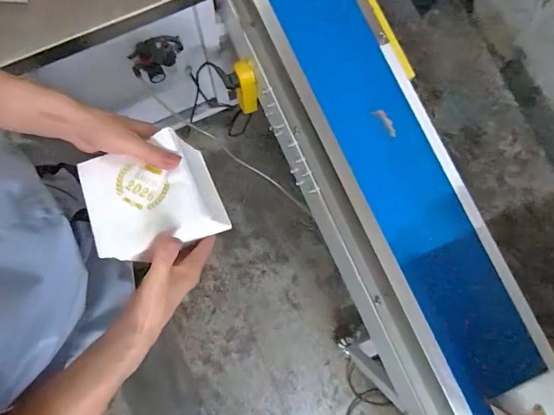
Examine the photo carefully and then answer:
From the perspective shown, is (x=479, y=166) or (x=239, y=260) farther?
(x=479, y=166)

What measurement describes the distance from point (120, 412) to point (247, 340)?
1.695ft

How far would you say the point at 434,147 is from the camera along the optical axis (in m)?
0.734

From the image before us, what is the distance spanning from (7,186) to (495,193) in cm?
174.8

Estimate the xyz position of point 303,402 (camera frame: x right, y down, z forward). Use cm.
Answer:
(9.2, 70.8, 134.8)

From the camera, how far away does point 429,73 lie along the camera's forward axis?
5.579ft

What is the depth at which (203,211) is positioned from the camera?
40.0 cm

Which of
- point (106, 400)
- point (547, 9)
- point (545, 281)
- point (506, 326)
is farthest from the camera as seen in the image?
point (545, 281)

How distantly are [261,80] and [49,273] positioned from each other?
52.6 cm

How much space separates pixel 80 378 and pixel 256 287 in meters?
1.061

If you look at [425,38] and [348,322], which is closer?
[348,322]

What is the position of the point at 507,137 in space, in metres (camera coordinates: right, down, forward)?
(0.913, -0.280, 1.544)

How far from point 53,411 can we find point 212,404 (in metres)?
1.096

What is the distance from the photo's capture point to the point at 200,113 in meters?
1.345

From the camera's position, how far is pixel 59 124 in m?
0.380

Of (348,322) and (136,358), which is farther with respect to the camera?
(348,322)

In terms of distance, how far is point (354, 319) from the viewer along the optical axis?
1.383m

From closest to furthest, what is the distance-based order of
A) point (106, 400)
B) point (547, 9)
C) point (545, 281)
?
point (106, 400) < point (547, 9) < point (545, 281)

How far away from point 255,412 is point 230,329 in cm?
30.2

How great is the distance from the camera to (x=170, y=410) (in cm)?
130.8

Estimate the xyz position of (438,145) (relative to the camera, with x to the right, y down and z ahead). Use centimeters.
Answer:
(30.6, -11.9, 73.2)

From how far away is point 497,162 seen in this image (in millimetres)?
1590

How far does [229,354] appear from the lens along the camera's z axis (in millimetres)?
1359
